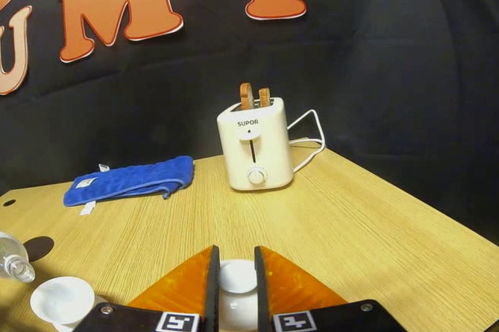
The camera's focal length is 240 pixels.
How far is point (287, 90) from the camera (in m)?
0.634
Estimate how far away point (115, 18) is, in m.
0.499
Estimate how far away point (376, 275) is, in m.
0.178
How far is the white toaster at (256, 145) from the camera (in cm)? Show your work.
Actual span: about 12.0 cm
Opposite edges: (222, 151), (288, 140)
Span in pixels = sqrt((288 - 222)^2 + (151 - 140)^2) = 67 px
Distance = focal length * actual span / span in pixels = 240 * 12.0 / 67 = 43.0 cm
